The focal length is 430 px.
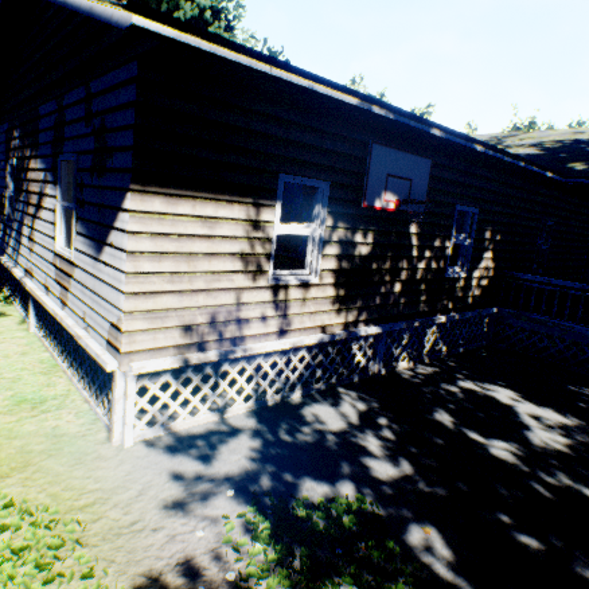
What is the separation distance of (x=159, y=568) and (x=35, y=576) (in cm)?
94

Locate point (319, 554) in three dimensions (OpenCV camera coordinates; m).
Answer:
(0.22, 2.36, 4.08)

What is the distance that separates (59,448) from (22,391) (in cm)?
179

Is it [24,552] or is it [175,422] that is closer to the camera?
[24,552]

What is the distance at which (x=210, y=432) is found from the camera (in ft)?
19.4

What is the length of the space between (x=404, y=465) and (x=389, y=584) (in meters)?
1.93

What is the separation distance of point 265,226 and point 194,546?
12.6ft

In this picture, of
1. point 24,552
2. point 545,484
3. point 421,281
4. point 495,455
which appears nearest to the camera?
point 24,552

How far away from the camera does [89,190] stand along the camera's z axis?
572cm

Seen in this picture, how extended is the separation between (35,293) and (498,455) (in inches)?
321

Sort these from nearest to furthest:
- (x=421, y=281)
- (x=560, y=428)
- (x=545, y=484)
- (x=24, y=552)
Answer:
(x=24, y=552) → (x=545, y=484) → (x=560, y=428) → (x=421, y=281)

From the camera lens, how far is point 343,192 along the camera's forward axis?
6.91m

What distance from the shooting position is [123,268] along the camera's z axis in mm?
4900

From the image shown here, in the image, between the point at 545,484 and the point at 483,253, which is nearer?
the point at 545,484

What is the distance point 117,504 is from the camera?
437 cm

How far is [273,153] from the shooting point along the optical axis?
583 cm

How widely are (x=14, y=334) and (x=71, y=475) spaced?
526 centimetres

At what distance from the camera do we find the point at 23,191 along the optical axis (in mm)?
9051

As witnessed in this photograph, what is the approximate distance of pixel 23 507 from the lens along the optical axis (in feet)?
13.6

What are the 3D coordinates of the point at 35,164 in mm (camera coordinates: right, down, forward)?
(-5051, -2546, 8116)

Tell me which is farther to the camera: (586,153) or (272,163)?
(586,153)

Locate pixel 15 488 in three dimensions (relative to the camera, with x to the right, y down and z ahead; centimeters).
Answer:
(-283, 195, 441)

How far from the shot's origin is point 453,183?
9076 millimetres
